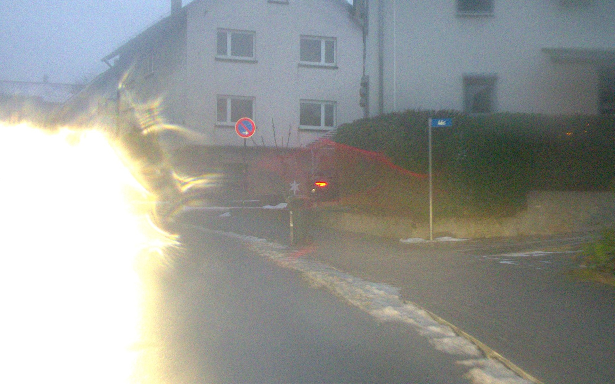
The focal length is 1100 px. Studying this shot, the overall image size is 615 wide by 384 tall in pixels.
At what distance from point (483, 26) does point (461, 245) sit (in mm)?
7409

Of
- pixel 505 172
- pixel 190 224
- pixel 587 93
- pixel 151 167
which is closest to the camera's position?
pixel 505 172

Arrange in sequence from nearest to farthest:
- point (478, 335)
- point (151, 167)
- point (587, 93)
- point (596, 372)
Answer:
point (596, 372) < point (478, 335) < point (587, 93) < point (151, 167)

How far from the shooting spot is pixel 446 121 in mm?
20840

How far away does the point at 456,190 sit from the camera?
68.6 ft

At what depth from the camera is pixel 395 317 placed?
1142 centimetres

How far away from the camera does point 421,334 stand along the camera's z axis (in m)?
10.6

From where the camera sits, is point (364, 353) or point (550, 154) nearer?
point (364, 353)

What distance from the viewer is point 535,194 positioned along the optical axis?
2082cm

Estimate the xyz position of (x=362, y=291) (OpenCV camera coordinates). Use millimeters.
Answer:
(699, 1251, 13425)

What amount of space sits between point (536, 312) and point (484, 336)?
1.35 meters

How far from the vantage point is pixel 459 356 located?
945cm

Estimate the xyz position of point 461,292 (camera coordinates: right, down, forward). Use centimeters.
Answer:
(184, 123, 1295)

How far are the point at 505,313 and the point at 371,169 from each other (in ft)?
41.3

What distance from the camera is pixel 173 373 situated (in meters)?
8.42

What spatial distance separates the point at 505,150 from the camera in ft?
67.8

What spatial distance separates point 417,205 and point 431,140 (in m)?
1.31

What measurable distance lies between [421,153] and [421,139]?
29 centimetres

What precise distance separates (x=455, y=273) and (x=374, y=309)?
10.4 feet

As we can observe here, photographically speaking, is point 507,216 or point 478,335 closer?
point 478,335

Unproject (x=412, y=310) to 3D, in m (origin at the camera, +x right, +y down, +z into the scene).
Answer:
(1.14, 1.30, 11.72)

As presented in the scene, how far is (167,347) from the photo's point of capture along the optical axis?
9537 millimetres

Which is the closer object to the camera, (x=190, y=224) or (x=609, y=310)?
(x=609, y=310)
